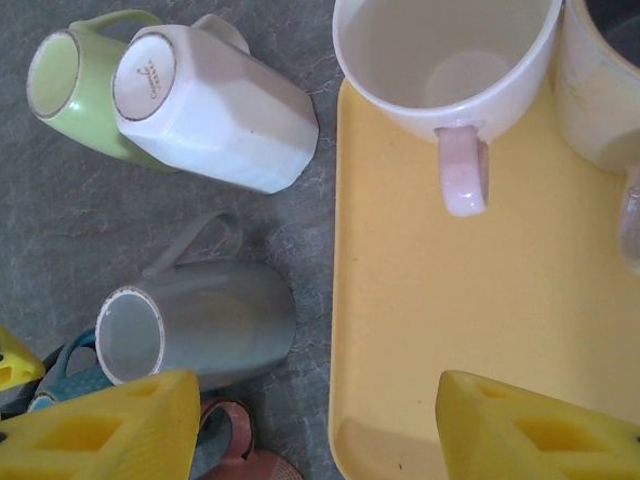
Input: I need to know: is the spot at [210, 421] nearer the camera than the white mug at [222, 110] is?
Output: no
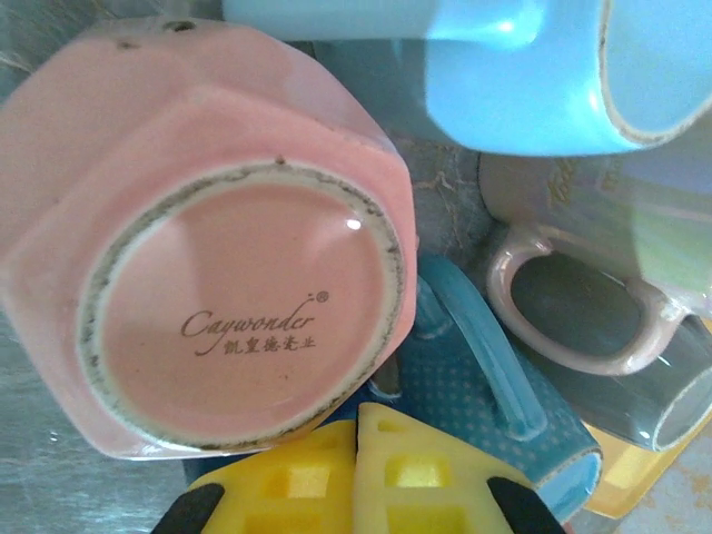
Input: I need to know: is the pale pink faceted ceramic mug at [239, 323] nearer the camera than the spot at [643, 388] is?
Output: yes
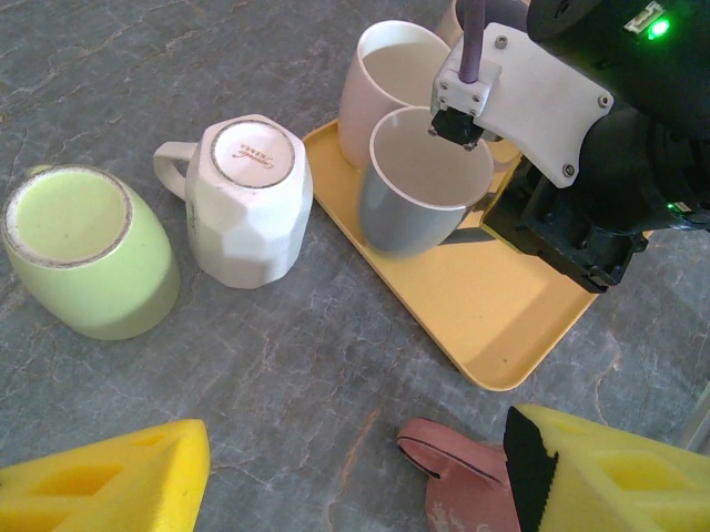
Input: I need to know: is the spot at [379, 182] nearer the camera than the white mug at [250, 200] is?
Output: no
